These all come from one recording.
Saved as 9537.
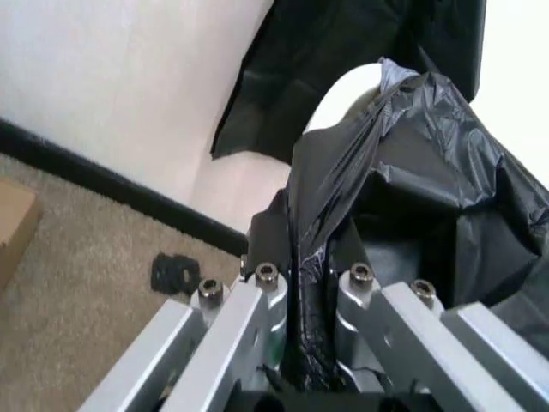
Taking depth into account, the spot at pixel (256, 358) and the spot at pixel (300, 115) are 0.377 m apart.
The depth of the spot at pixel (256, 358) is 0.081 m.
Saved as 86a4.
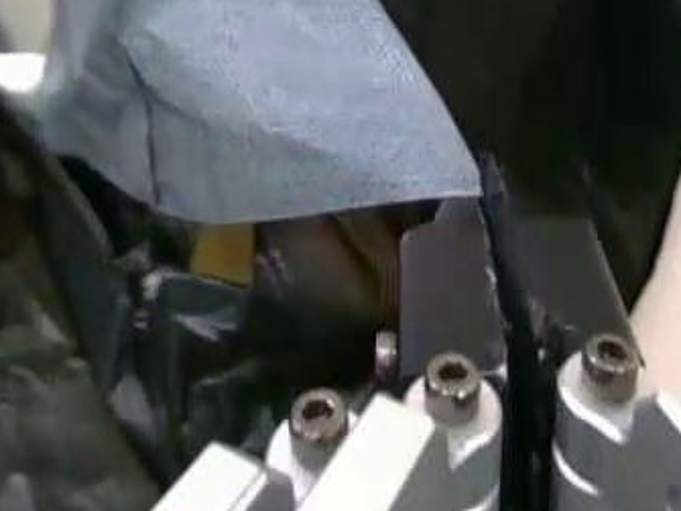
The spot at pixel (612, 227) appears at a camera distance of 0.368 m.
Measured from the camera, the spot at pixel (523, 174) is 0.448 m away.
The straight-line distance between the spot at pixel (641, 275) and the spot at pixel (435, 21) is 0.183 m.
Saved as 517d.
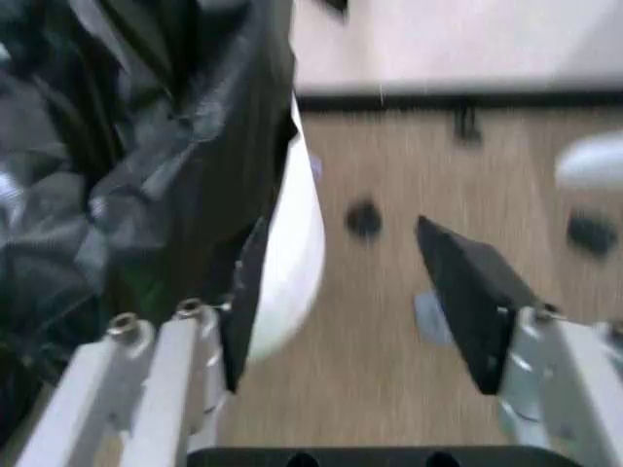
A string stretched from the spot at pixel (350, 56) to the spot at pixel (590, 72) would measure 0.407 m.
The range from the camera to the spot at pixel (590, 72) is 0.527 m.
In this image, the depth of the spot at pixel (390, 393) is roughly 0.445 m.
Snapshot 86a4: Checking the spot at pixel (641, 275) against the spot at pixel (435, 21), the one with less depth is the spot at pixel (641, 275).
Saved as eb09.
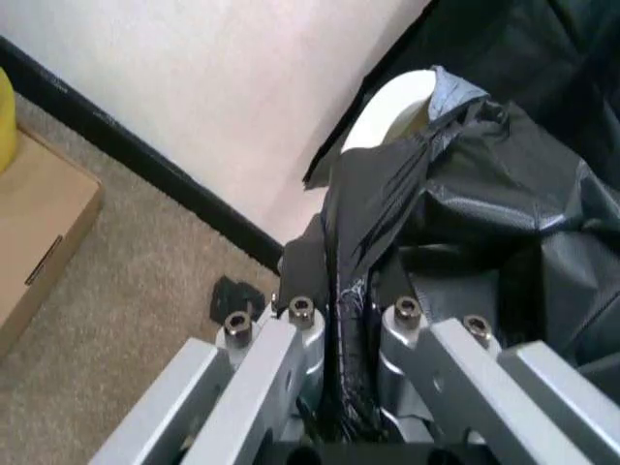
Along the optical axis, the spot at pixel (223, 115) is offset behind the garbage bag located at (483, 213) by 0.273 m.
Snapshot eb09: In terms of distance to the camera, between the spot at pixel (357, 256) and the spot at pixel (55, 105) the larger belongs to the spot at pixel (55, 105).
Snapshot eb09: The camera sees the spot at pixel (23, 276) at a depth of 0.296 m.
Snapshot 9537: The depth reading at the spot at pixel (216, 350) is 0.063 m.
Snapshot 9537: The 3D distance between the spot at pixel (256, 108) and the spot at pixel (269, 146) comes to 0.086 m.
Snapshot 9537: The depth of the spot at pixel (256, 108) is 0.374 m.
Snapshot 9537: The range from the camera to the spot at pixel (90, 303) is 0.416 m.
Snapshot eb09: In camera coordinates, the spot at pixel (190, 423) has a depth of 0.068 m.
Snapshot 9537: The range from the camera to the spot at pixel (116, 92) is 0.400 m.
